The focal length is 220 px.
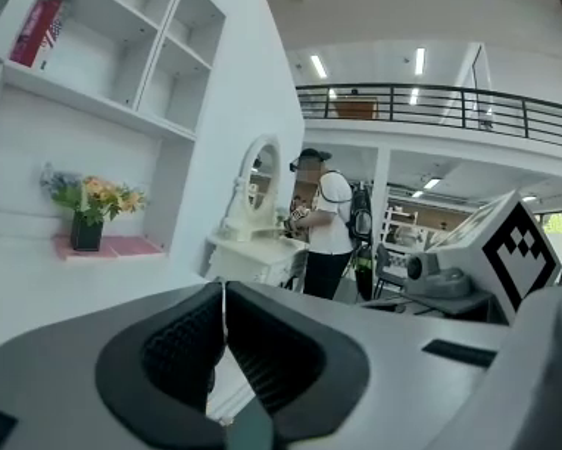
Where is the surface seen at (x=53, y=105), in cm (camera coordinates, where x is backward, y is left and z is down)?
(-40.7, 72.8, -36.9)

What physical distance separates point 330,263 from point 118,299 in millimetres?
1293

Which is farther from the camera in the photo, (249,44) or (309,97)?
(309,97)

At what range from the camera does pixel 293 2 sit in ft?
11.690

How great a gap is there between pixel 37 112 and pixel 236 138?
112.9 cm

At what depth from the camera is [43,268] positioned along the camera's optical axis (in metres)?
0.391

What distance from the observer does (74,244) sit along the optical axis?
0.533 metres

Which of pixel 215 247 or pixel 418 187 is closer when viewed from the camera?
pixel 215 247

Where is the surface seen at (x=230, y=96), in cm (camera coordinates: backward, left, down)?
(-118.4, 28.1, -78.4)

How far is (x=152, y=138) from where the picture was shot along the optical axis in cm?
81.7

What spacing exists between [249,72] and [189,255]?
4.236ft

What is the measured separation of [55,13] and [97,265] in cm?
78.3

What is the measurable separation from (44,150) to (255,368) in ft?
2.857

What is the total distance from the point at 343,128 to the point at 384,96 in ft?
3.531

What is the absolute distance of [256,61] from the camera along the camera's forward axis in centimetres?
133.8

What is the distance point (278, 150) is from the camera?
182.5 centimetres

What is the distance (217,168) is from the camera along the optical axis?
4.184 ft

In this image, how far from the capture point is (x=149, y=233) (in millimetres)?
890

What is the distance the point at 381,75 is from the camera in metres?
4.361

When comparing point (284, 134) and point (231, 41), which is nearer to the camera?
point (231, 41)

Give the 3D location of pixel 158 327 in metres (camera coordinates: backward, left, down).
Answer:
(-0.068, 0.040, 0.038)

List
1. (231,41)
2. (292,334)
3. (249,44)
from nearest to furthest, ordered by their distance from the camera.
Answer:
(292,334)
(231,41)
(249,44)

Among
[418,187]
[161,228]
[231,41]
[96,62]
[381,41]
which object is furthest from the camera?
[418,187]
